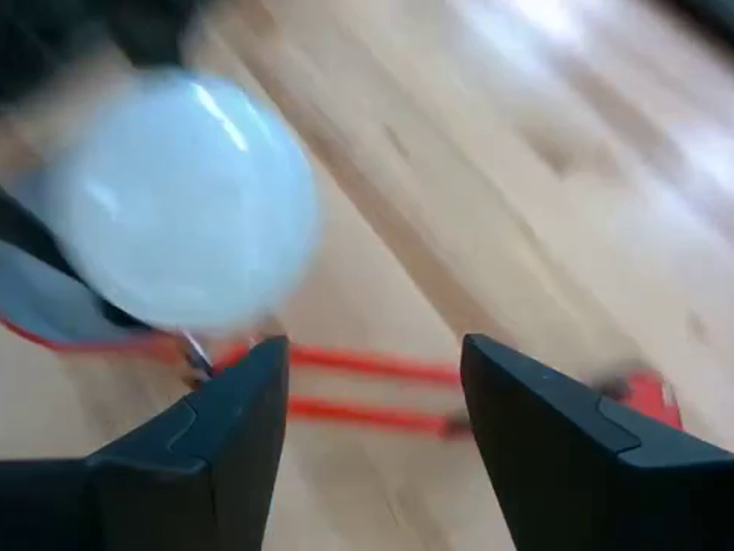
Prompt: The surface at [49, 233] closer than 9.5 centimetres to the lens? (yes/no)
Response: No.

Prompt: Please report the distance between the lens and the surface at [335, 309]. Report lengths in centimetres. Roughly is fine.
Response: Around 34 centimetres.

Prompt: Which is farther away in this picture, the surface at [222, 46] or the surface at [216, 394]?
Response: The surface at [222, 46].

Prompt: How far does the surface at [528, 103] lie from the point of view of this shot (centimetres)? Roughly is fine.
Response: Around 40 centimetres.

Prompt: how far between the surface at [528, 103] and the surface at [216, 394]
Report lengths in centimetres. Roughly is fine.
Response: Around 39 centimetres.

